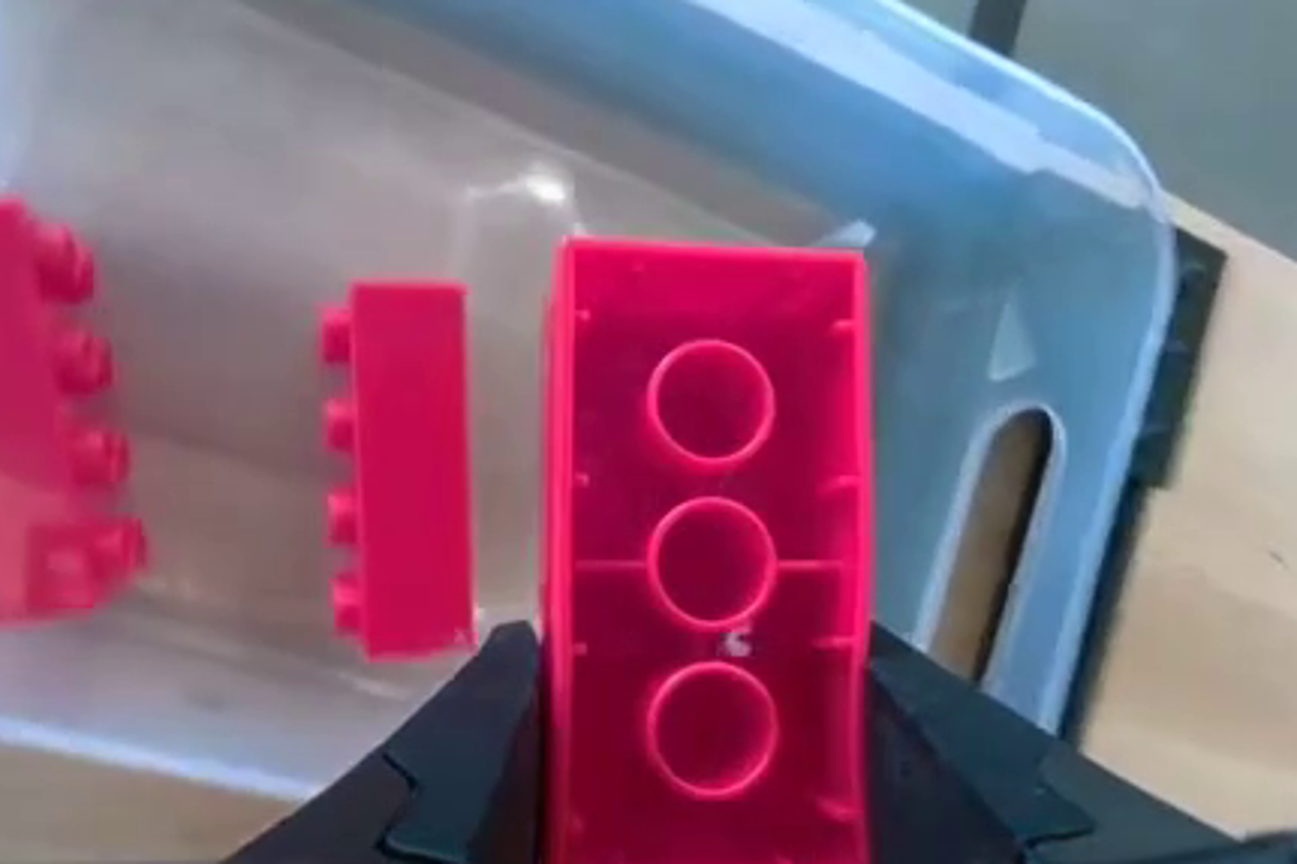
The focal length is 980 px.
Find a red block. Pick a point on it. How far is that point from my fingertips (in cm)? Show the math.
Where the fingertips would meet: pixel (689, 670), depth ≈ 10.9 cm
Red block: pixel (711, 504), depth ≈ 8.9 cm
Forward = object depth - fingertip depth = 8.9 - 10.9 = -2.0 cm
Right of the fingertips ≈ 0.0 cm
Down from the fingertips ≈ -1.8 cm
Total distance = √(forward² + right² + down²) = √((-2.0)² + 0.0² + (-1.8)²) = 2.7 cm
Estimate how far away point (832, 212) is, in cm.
22.7
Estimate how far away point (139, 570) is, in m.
0.188
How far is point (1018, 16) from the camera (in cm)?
121.1
